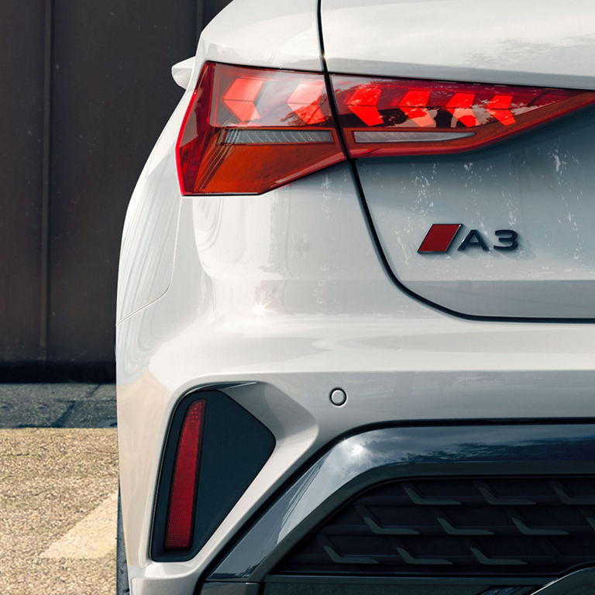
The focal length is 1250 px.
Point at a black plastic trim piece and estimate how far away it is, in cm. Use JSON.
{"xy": [217, 468], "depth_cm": 165.9}
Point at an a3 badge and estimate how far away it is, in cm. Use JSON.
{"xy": [469, 242], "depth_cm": 163.2}
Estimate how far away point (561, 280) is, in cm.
162.7
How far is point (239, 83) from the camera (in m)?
1.693
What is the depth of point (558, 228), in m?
1.628
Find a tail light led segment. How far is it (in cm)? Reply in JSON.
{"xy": [254, 130], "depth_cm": 167.9}
